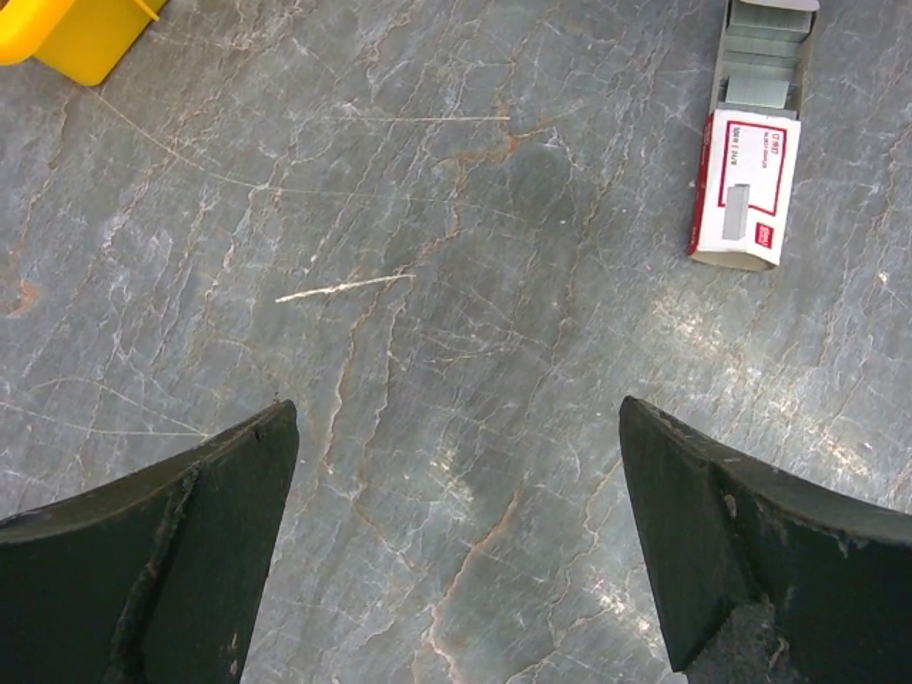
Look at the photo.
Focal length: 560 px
**how far the yellow tray @ (x=80, y=36) from gripper fingers
a. 13.8 centimeters b. 26.2 centimeters**
b

